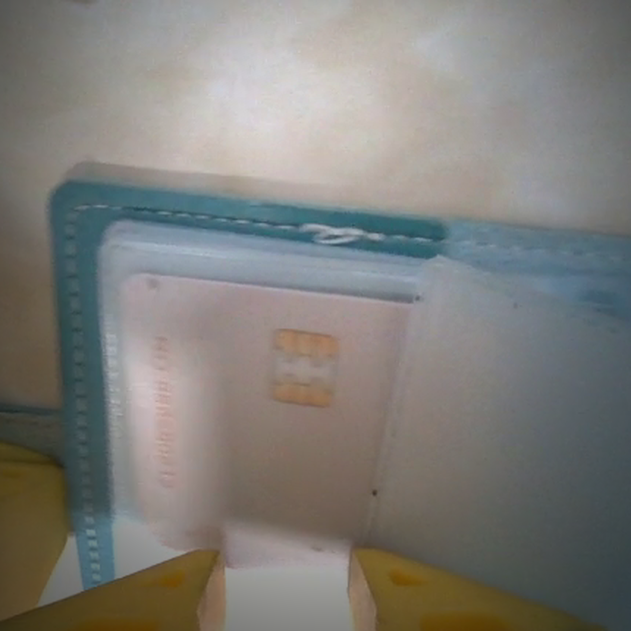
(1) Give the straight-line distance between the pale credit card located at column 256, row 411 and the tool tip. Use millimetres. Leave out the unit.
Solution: 28
